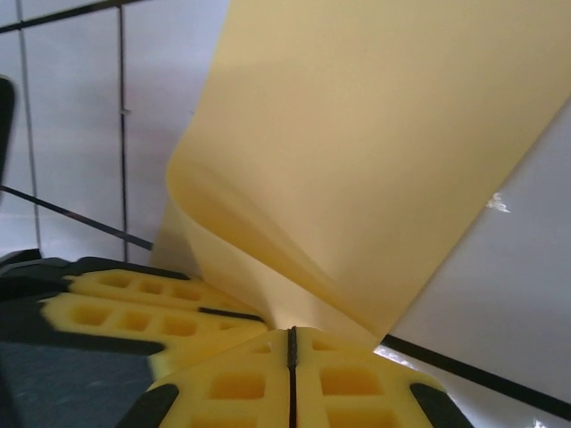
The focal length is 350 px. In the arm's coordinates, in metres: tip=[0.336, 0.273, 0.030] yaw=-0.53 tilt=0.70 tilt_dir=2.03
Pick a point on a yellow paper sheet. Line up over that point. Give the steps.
Yellow paper sheet: pixel (355, 131)
Going straight down, the gripper lands at: (324, 326)
Gap right in the image ~ 0.011 m
Gap up in the image ~ 0.057 m
Image right, in the arm's axes = (cos(yaw), sin(yaw)) = (cos(-0.53), sin(-0.53)) = (0.863, -0.506)
Image up, in the arm's axes = (-sin(yaw), cos(yaw)) = (0.506, 0.863)
Move = gap right * image right + gap up * image up = 0.011 * (0.863, -0.506) + 0.057 * (0.506, 0.863) = (0.038, 0.044) m
Goal = tip + move = (0.336, 0.273) + (0.038, 0.044) = (0.374, 0.317) m
Length of the move = sqrt(0.038**2 + 0.044**2) = 0.058 m
Lined up already (within 0.02 m)? 0.058 >= 0.02, so no
